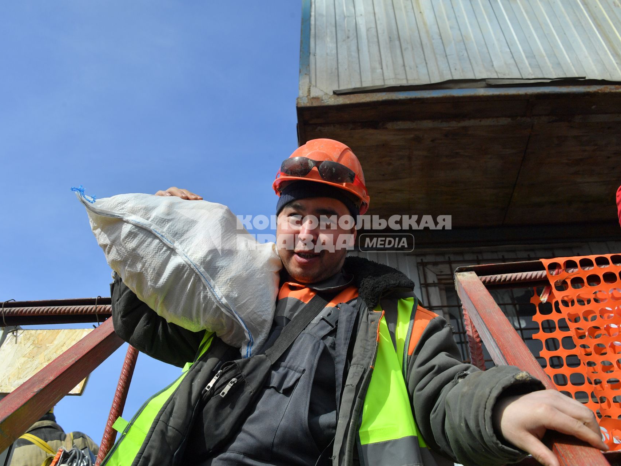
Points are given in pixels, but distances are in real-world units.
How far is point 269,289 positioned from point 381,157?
269cm

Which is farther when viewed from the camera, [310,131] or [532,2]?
[532,2]

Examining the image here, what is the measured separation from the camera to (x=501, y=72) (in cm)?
383

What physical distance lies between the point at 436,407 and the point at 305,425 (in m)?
0.41

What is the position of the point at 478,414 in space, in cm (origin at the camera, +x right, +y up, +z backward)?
(40, -43, -103)

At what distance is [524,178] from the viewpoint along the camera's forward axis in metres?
4.38

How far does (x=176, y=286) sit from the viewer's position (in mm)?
1475

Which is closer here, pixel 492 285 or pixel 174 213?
pixel 174 213

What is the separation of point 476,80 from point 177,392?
133 inches

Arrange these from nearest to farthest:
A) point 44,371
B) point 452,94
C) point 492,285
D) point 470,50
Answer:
point 44,371
point 492,285
point 452,94
point 470,50

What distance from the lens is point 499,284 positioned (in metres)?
2.21

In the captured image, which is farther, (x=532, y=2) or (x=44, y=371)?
(x=532, y=2)

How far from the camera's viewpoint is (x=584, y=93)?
11.5 feet

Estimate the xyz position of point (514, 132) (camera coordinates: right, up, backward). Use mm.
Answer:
(1802, 887, -3851)

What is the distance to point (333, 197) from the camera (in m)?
2.04

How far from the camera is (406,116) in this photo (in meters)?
3.69

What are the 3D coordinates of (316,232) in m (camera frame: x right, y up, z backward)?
(0.03, 0.00, -1.91)

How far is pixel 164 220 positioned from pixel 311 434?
33.6 inches

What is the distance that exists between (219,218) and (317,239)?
46cm

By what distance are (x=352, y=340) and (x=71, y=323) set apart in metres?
2.11

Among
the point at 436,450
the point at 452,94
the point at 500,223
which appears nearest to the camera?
the point at 436,450

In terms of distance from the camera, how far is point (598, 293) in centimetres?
209

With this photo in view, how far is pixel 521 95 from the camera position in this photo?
3525 millimetres
